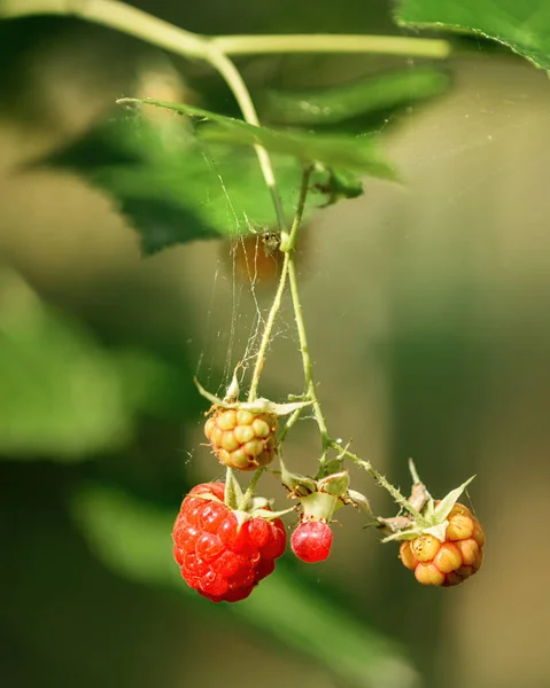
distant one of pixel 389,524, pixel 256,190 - pixel 256,190
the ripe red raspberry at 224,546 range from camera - 17.3 centimeters
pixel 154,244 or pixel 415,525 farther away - pixel 154,244
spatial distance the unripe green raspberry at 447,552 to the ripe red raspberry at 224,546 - 3.1 centimeters
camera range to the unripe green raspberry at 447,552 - 17.2 centimeters
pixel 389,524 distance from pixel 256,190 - 8.6 centimeters
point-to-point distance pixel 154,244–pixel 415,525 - 10.2 centimeters
